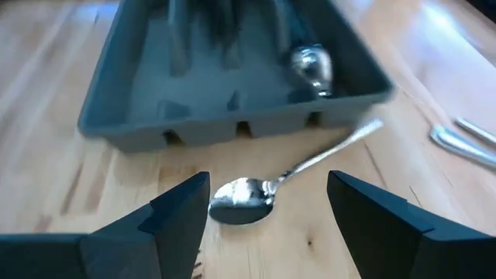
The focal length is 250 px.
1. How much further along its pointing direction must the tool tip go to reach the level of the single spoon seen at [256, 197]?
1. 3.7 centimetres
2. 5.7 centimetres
2
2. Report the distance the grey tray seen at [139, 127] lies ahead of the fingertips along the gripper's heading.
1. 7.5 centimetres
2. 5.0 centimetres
1
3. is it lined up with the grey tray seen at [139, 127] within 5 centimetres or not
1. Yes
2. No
2
